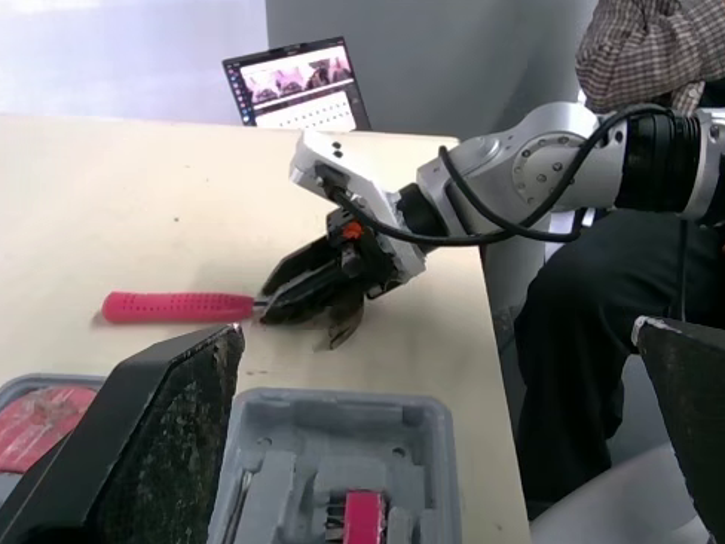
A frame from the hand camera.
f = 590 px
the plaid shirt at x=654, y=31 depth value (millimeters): 910
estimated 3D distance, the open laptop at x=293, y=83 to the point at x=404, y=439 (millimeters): 840
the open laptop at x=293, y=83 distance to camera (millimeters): 1020
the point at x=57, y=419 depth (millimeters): 294
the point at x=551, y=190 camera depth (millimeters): 329
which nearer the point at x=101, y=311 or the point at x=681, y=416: point at x=681, y=416
